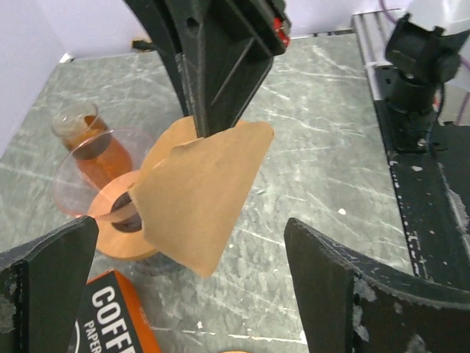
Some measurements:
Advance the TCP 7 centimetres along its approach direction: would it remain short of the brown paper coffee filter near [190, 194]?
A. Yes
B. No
B
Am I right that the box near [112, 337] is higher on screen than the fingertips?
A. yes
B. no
B
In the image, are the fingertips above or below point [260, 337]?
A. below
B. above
B
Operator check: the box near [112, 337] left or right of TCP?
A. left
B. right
A
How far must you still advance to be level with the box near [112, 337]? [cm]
1.7 centimetres
